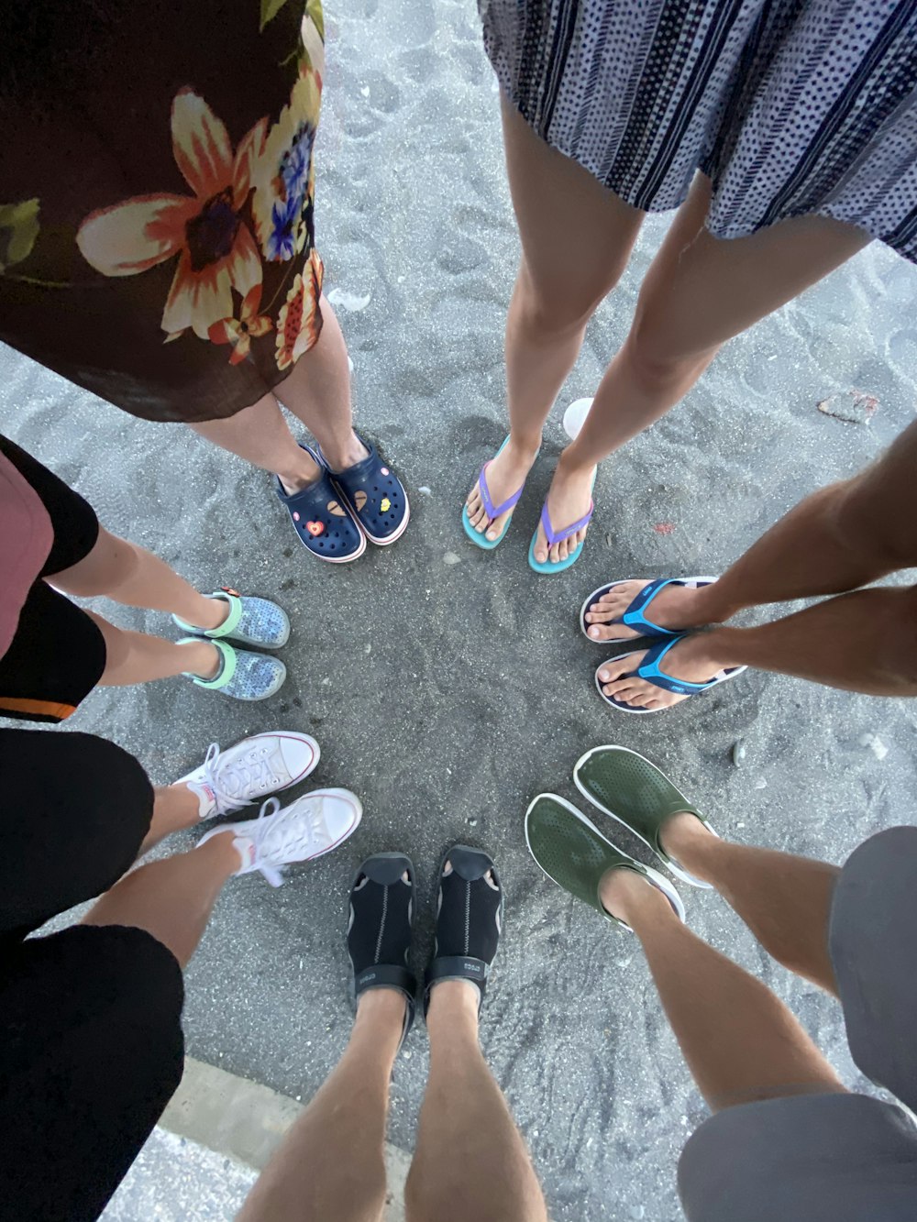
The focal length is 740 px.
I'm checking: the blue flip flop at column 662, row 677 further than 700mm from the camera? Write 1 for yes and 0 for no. 1
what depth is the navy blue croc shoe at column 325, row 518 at Approx. 1163mm
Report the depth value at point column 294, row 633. Approx. 1203mm
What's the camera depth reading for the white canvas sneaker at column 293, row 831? Approx. 1106mm
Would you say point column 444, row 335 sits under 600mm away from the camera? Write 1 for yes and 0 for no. 0
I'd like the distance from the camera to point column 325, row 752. Approx. 1174mm
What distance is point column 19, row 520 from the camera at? Approx. 647mm
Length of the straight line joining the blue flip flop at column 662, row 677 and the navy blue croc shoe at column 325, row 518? Approx. 578mm
